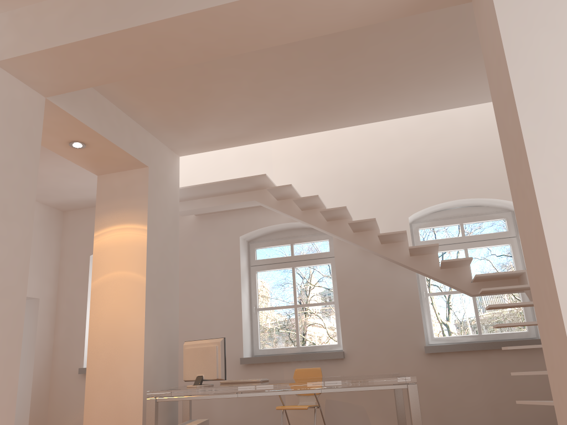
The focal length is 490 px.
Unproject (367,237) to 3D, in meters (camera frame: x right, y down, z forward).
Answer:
(0.97, 0.28, 5.66)

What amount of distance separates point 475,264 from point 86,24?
22.0ft

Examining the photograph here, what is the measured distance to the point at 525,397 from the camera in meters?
5.39

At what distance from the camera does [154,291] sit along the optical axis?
16.5 feet

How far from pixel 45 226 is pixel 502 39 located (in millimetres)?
6866

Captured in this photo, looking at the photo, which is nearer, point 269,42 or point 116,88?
point 269,42

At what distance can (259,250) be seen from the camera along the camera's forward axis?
29.4 feet

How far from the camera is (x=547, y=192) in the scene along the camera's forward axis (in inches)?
85.2

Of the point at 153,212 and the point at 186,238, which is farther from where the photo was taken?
the point at 186,238

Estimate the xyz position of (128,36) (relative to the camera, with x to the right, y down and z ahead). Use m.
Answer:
(-1.00, -1.14, 3.19)

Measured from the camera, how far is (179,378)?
652 centimetres

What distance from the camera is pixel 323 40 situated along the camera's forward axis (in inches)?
157

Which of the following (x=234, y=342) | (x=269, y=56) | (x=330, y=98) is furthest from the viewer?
(x=234, y=342)

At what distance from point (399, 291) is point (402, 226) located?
0.83 meters

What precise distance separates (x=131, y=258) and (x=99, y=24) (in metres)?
2.50

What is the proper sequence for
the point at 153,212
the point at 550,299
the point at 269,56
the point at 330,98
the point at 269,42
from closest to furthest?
the point at 550,299 → the point at 269,42 → the point at 269,56 → the point at 330,98 → the point at 153,212

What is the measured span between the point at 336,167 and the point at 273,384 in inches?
136

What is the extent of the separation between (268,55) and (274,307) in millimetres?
3732

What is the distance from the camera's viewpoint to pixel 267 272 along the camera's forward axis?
8797mm

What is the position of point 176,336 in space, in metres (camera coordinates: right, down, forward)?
(-1.16, 1.35, 5.34)

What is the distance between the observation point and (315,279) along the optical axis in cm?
853

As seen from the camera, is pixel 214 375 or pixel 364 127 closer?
pixel 214 375

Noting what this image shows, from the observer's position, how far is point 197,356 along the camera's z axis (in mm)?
4615
